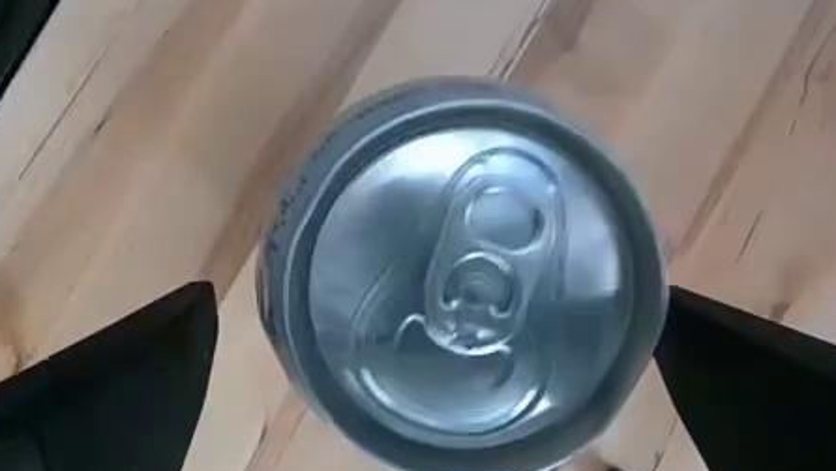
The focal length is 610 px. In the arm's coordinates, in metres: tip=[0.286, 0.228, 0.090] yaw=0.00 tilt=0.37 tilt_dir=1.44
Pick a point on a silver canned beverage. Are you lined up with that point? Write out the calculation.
Silver canned beverage: pixel (463, 280)
Where the gripper would land: (448, 305)
Gap right in the picture: about 0.000 m
Gap up in the picture: about 0.007 m
Picture right, in the arm's axes = (cos(yaw), sin(yaw)) = (cos(0.00), sin(0.00)) = (1.000, 0.000)
Picture up, in the arm's axes = (-sin(yaw), cos(yaw)) = (0.000, 1.000)
Move = gap right * picture right + gap up * picture up = 0.000 * (1.000, 0.000) + 0.007 * (0.000, 1.000) = (0.000, 0.007) m
Target = tip + move = (0.286, 0.228) + (0.000, 0.007) = (0.286, 0.235) m
Distance to move = sqrt(0.000^2 + 0.007^2) = 0.007 m
Lined up (within 0.02 m)? 0.007 < 0.02, so yes
